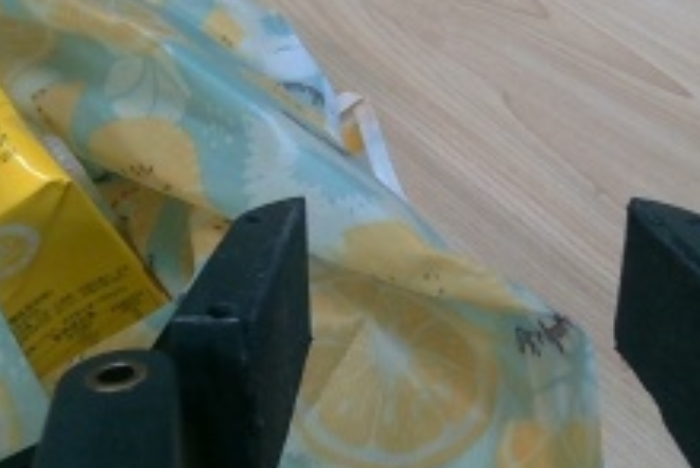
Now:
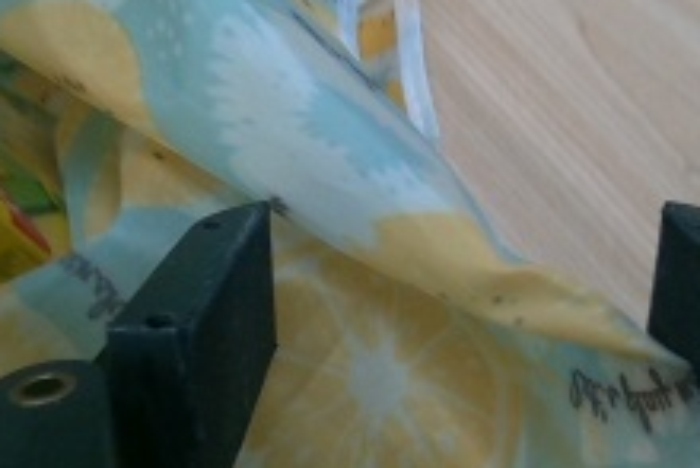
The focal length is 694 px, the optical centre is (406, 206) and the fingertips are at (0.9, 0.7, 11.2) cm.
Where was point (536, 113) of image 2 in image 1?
[480, 165]
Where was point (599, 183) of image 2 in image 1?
[533, 209]
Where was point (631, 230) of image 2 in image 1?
[562, 241]
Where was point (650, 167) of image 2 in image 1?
[570, 193]
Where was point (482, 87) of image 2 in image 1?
[437, 152]
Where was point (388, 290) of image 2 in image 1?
[374, 289]
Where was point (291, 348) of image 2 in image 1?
[327, 336]
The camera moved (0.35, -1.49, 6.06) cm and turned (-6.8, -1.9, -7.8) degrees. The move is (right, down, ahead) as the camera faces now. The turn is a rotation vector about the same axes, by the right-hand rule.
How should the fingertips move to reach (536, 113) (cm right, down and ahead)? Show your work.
Match in image 1: (480, 165)
Lens distortion: small
With the camera's turn undone = (480, 165) rotated by (6.8, 1.9, 7.8) degrees = (515, 94)
Disparity in x = 515 - 536 = -21 px
Pixels from centre = 515 - 406 = 109 px
Depth = (focal length × move right - pixels from centre × move ahead) / disparity = (694 × 0.35 - 109 × 6.06) / (-21) = (242.9 - 660.54) / (-21) = -417.64 / (-21) = 19.9 cm
Right of the camera = (x - centre x) × depth / focal length = (536 - 406) × 19.9 / 694 = 3.7 cm
Down from the camera = (y - centre y) × depth / focal length = (113 - 206) × 19.9 / 694 = -2.7 cm
From the fingertips = (right, down, depth) - fingertips = (3.7, -2.7, 19.9) - (0.9, 0.7, 11.2) = (2.8, -3.4, 8.7) cm
Would closing now pinch that exact spot? no
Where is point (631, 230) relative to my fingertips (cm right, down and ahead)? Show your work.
Match in image 1: (562, 241)
Lens distortion: small
With the camera's turn undone = (562, 241) rotated by (6.8, 1.9, 7.8) degrees = (586, 181)
Disparity in y = 181 - 230 = -49 px
Pixels from centre = 181 - 206 = -25 px
Depth = (focal length × move down - pixels from centre × move ahead) / disparity = (694 × (-1.49) - (-25) × 6.06) / (-49) = (-1034.06 - (-151.5)) / (-49) = -882.56 / (-49) = 18.0 cm
Right of the camera = (x - centre x) × depth / focal length = (631 - 406) × 18.0 / 694 = 5.8 cm
Down from the camera = (y - centre y) × depth / focal length = (230 - 206) × 18.0 / 694 = 0.6 cm
From the fingertips = (right, down, depth) - fingertips = (5.8, 0.6, 18.0) - (0.9, 0.7, 11.2) = (4.9, -0.1, 6.8) cm
Would closing now pinch that exact spot? no
